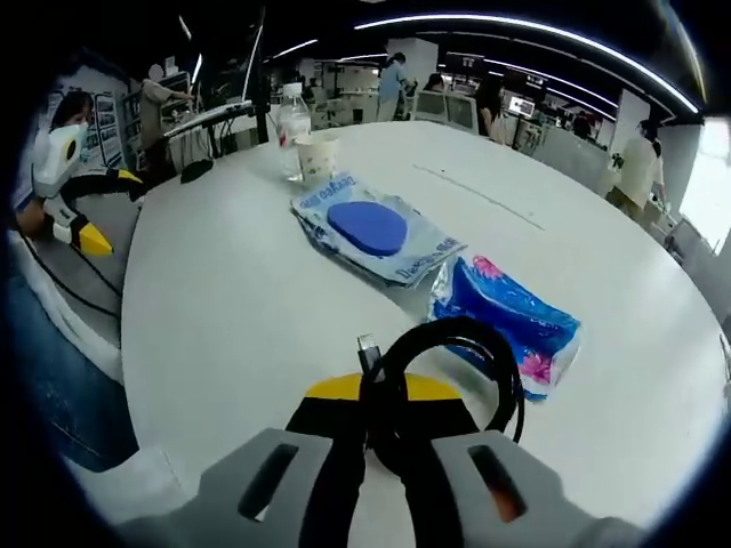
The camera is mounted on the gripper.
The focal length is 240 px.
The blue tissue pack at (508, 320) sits eighteen centimetres from the camera.
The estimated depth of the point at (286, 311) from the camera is twenty centimetres.
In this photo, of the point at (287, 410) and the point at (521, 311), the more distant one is the point at (521, 311).
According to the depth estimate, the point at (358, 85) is four hundred seventeen centimetres from the camera.
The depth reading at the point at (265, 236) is twenty-seven centimetres.
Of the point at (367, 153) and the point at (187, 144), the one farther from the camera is the point at (187, 144).
